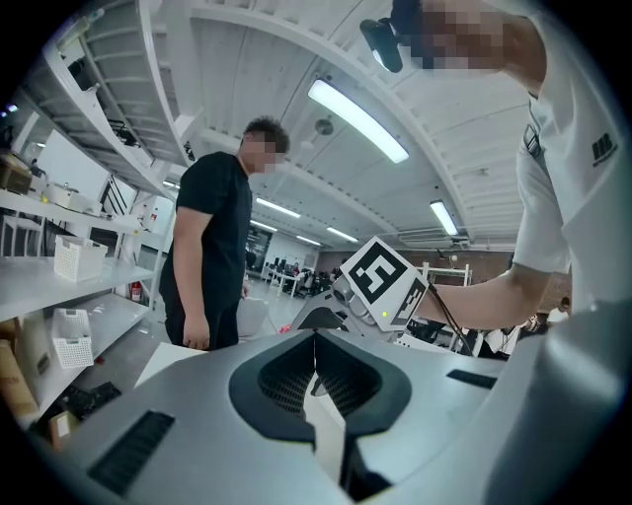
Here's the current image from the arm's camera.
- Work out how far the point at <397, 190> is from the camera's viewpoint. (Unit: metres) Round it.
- approx. 2.52 m
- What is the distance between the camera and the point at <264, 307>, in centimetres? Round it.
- approx. 206 cm
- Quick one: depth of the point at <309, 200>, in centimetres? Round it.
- approx. 390 cm
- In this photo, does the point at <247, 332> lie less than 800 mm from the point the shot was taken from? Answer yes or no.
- no
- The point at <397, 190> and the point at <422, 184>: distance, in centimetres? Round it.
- approx. 49 cm
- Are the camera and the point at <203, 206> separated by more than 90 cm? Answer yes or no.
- no
